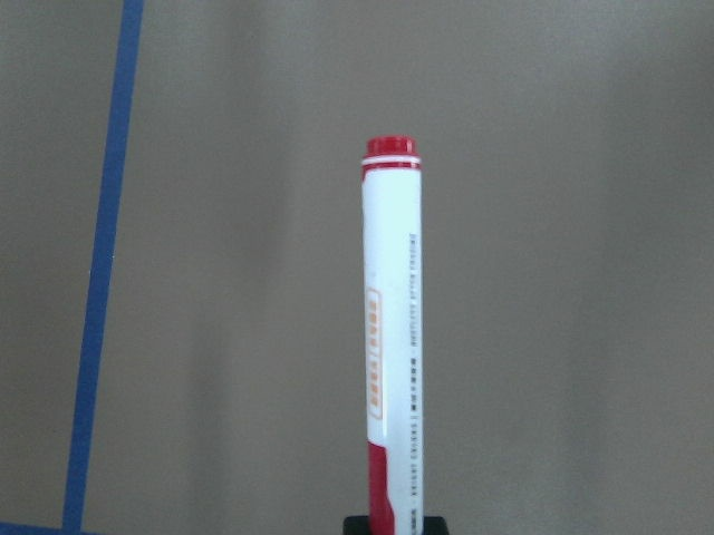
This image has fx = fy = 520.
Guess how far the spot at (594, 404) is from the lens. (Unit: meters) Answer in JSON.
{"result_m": 0.275}
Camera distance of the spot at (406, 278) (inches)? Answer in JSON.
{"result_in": 4.8}
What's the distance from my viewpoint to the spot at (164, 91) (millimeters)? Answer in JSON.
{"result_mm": 258}
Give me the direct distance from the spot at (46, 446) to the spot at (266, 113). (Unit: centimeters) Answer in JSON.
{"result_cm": 20.5}
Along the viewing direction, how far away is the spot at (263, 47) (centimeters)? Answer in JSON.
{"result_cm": 25.9}
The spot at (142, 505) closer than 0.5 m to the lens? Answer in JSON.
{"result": true}
